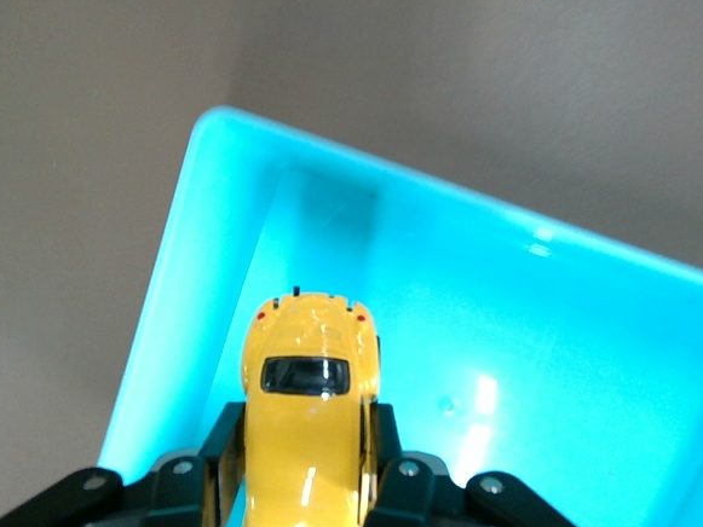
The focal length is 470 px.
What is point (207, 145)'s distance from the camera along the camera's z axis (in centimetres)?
20.8

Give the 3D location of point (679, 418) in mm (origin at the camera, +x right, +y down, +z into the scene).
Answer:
(192, 91, 276)

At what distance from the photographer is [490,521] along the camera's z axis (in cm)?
9.9

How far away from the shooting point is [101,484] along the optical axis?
0.107 meters

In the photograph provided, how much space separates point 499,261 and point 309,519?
0.633 feet

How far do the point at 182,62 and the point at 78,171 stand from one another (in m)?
0.106

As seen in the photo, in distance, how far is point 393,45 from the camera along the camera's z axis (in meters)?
0.278

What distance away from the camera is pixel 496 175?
27.7 centimetres

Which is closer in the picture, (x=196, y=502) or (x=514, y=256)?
(x=196, y=502)

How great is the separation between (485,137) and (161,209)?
0.699ft

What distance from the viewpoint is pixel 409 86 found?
0.917 ft

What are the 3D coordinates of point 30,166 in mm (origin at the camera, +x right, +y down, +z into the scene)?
(-227, -69, 323)

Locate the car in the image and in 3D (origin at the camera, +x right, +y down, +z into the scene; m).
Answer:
(310,435), at (-0.012, 0.051, 0.138)

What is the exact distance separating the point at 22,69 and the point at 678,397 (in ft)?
1.547

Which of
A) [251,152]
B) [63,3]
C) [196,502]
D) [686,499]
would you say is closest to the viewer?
[196,502]

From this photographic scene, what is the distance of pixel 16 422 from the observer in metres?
0.347

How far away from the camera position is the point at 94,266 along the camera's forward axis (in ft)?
1.062

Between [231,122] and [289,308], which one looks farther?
[231,122]
